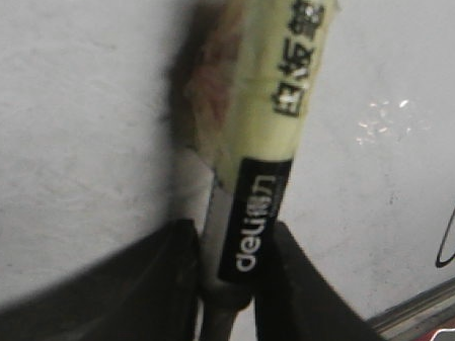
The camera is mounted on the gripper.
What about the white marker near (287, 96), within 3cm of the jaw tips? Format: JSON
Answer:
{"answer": false}
